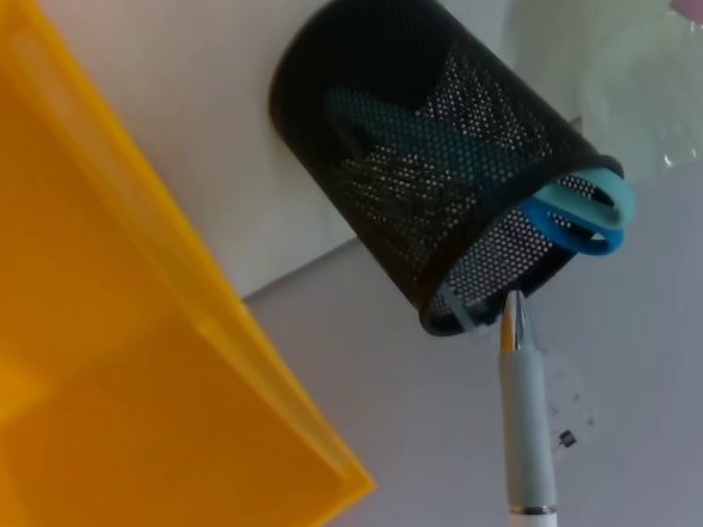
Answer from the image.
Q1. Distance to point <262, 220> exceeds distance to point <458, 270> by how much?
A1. 58 mm

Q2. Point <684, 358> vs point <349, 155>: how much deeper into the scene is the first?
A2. 94 mm

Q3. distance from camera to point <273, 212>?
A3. 329 mm

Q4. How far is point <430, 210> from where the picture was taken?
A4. 230 mm

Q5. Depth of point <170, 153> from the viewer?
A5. 262 mm

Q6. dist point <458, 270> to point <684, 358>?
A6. 144 mm

